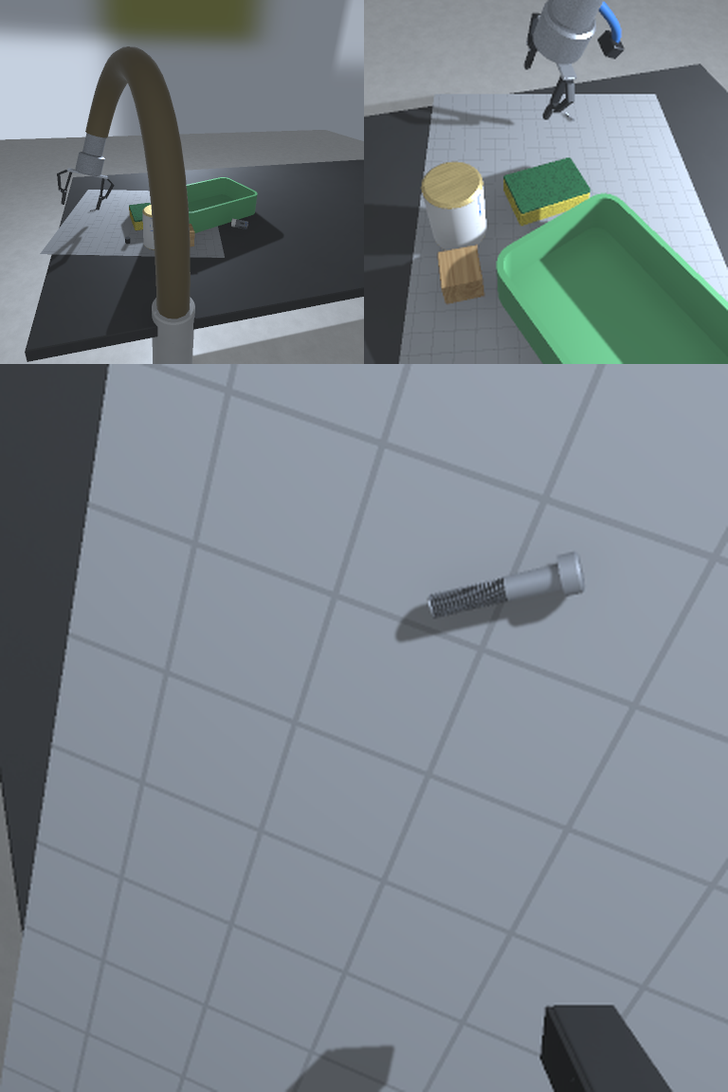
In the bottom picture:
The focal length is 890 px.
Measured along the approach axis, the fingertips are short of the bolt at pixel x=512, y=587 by 0.9 in.
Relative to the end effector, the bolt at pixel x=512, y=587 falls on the right.
